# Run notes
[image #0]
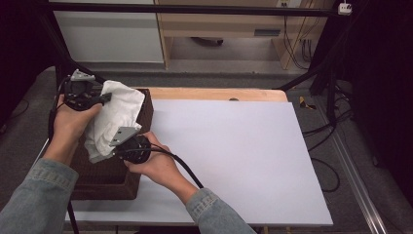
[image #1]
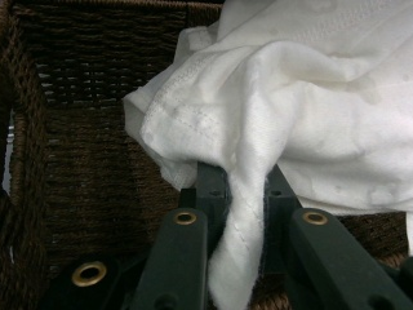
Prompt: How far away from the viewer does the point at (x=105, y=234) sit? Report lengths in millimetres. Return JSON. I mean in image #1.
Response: {"value_mm": 230}

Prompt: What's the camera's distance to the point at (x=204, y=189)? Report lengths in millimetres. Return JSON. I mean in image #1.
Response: {"value_mm": 84}

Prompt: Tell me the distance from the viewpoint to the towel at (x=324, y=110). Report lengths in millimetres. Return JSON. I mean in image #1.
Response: {"value_mm": 95}

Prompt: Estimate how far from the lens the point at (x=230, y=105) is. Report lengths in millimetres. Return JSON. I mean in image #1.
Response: {"value_mm": 94}

